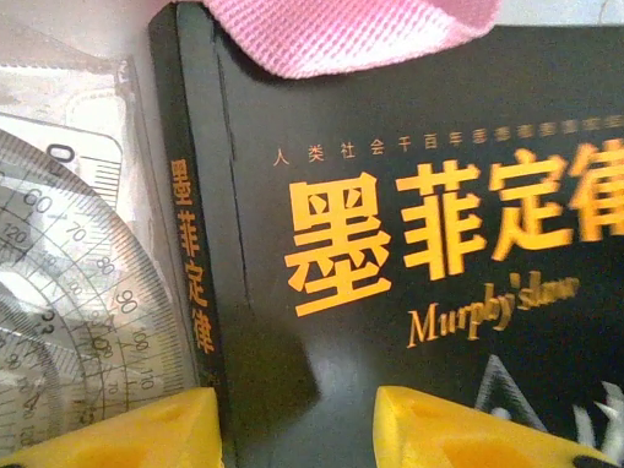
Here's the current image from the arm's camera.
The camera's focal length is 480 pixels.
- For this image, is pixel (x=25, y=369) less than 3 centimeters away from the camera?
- no
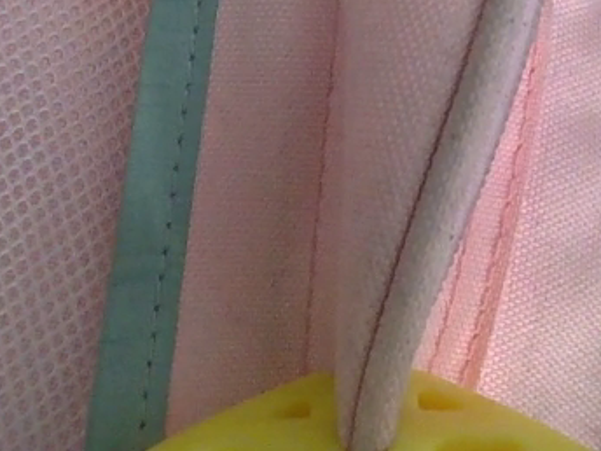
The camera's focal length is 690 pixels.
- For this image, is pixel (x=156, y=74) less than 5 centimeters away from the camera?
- no
